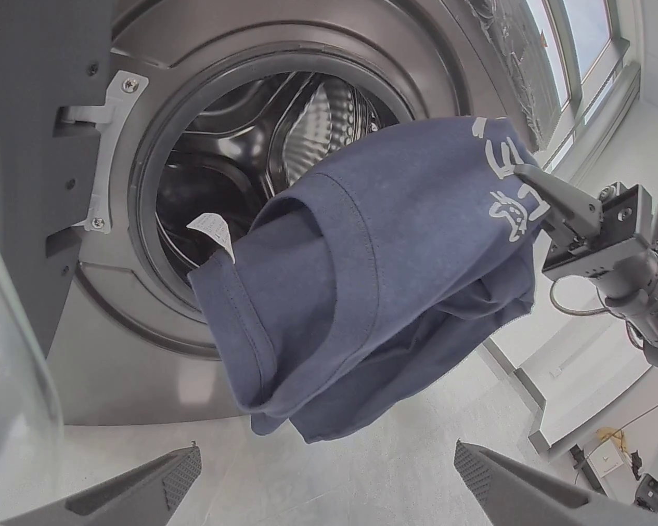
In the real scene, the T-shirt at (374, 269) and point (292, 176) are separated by 47.0 centimetres, point to point.
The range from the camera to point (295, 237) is 15.0 centimetres.
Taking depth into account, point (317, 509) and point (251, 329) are 54.5 centimetres apart.
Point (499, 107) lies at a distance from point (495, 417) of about 158.2 centimetres.
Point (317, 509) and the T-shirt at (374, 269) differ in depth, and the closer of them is the T-shirt at (374, 269).
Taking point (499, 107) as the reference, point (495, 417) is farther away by 93.6 centimetres.
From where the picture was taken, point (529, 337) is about 191.3 centimetres away.
